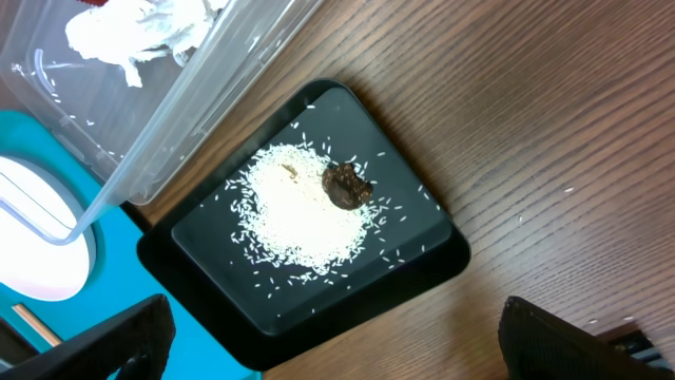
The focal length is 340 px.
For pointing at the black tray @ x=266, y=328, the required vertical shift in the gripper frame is down.
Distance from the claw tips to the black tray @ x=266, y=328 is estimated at 32.6 centimeters.
